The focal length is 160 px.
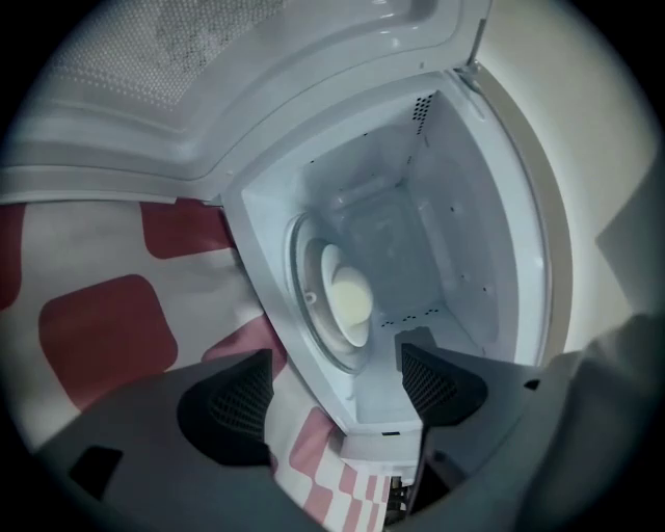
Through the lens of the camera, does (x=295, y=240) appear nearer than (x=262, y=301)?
No

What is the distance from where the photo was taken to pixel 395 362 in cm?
21.7

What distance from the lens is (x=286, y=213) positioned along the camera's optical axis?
17.0 centimetres

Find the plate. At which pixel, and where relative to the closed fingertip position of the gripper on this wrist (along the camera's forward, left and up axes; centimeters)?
(334,273), offset (9.1, 0.8, 4.7)

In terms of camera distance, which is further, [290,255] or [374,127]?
[290,255]

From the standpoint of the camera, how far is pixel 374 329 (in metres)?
0.322

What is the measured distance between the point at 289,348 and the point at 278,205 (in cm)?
15.0

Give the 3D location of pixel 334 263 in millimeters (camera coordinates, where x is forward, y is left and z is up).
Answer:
(211, 0, 8)

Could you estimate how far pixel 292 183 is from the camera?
16.1 centimetres

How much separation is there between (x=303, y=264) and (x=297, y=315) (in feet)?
0.192

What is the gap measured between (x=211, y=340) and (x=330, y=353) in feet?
0.358

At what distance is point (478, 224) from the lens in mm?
128

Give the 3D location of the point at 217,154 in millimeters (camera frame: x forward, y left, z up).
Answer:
(75, 77, 76)

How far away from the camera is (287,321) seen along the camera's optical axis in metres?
0.132

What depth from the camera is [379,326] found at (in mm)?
338

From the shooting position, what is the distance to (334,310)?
169mm

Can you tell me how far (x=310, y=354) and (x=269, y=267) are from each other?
8.7cm

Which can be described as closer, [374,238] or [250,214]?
[250,214]
